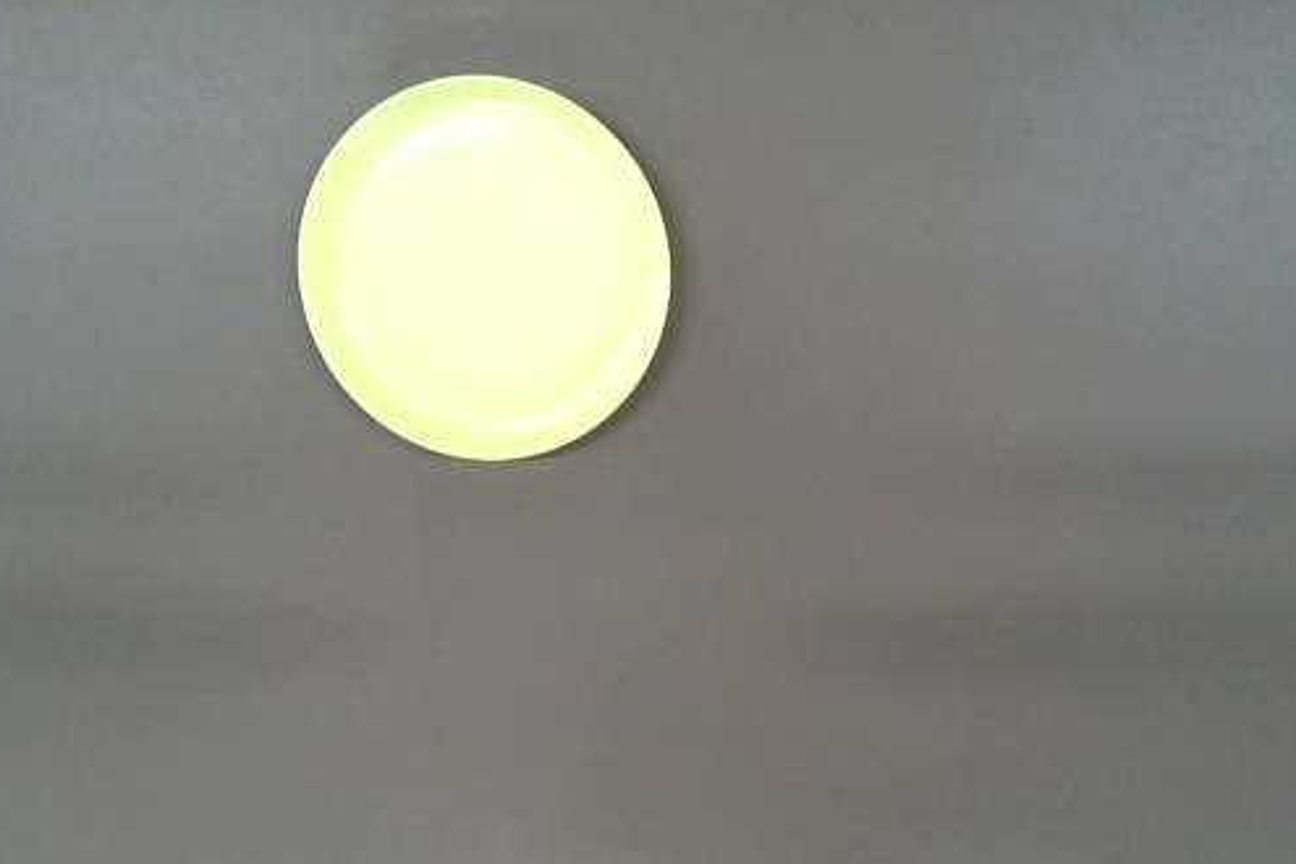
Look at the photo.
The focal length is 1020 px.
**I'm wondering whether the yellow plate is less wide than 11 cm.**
No.

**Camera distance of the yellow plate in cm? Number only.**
50.8

